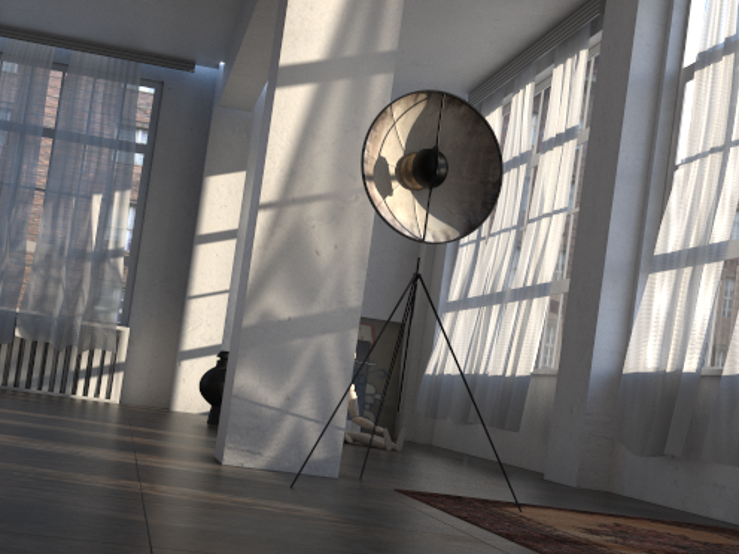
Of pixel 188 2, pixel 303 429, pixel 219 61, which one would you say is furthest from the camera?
pixel 219 61

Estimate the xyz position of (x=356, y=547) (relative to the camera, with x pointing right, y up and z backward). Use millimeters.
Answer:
(-35, -756, -3659)

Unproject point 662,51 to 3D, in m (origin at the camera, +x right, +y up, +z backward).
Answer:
(2.08, 1.60, -9.37)

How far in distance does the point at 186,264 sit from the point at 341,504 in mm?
10622

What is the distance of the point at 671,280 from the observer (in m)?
8.37

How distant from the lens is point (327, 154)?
6749 millimetres

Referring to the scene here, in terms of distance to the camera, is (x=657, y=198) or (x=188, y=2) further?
(x=188, y=2)

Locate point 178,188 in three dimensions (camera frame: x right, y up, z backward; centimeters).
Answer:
(-221, 102, -1549)

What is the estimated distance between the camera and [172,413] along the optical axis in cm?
1389

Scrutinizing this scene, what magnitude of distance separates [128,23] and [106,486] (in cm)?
1021

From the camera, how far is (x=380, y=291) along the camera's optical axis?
52.0 feet

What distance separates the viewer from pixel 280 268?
6.67 metres

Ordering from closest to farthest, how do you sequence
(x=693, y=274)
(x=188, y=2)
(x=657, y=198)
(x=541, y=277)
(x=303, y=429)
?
(x=303, y=429)
(x=693, y=274)
(x=657, y=198)
(x=541, y=277)
(x=188, y=2)

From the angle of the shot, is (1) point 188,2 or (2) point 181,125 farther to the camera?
(2) point 181,125

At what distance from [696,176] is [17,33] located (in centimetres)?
913

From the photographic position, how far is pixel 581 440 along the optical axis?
907 centimetres

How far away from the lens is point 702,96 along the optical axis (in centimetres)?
861

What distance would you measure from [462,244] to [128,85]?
4229 mm

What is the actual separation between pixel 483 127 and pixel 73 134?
31.2 feet

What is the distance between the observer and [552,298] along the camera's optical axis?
38.5 feet

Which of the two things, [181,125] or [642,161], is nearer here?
[642,161]

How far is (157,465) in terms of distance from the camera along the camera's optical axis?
587 cm

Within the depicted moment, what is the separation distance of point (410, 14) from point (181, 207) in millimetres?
4429
